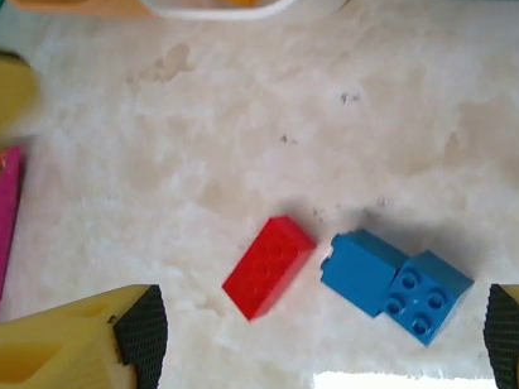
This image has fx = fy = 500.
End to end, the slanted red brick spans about three inches.
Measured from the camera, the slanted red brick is thirteen inches away.
